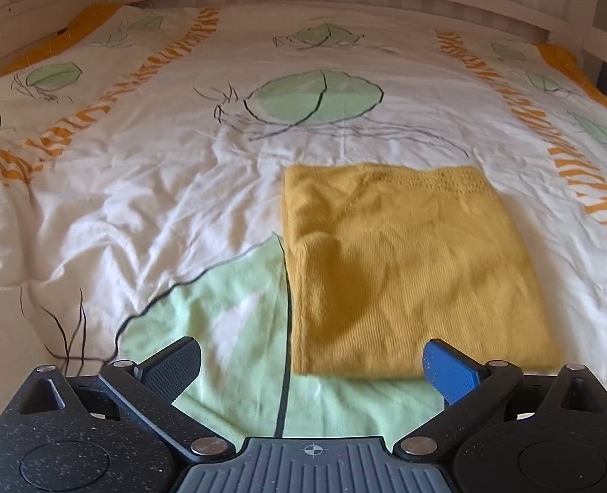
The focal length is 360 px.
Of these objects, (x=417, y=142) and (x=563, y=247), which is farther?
(x=417, y=142)

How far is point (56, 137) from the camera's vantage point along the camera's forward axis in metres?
0.462

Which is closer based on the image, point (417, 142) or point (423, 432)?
point (423, 432)

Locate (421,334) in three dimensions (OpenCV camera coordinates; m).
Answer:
(0.071, 0.053, 0.202)

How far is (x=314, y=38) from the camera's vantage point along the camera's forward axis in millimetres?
894

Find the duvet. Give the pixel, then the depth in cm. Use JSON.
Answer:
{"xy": [126, 191], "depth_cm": 35.0}

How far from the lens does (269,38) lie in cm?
89.9

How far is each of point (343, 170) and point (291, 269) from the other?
5.63 inches

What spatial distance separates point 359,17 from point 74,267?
46.12 inches

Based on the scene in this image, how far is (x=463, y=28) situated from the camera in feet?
3.382

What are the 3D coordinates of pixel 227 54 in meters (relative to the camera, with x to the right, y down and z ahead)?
(-0.190, -0.480, 0.778)

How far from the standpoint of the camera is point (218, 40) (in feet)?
2.956

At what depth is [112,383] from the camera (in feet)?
0.264

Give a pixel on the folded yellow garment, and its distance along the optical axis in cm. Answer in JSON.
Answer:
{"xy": [407, 271], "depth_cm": 23.6}

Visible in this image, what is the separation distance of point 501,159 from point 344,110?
244mm

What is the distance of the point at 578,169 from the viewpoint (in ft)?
1.310

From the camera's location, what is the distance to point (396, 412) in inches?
7.41

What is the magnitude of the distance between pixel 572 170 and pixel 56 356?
64.2cm
